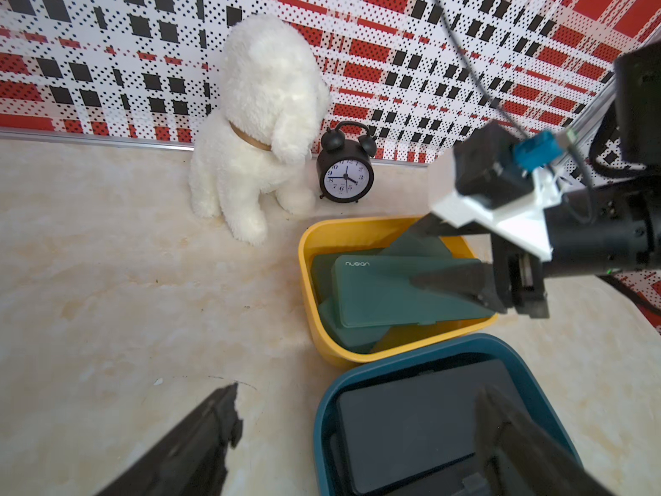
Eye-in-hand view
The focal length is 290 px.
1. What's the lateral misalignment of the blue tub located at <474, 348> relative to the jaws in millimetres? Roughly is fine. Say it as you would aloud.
Right: one hundred thirty-six millimetres.
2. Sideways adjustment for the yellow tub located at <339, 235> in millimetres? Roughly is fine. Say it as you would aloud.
Left: eighteen millimetres.
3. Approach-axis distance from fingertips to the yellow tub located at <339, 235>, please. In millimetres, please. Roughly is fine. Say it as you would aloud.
Two hundred sixty-nine millimetres.
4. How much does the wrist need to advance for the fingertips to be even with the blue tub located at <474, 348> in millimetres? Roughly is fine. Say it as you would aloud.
One hundred seventy-two millimetres.
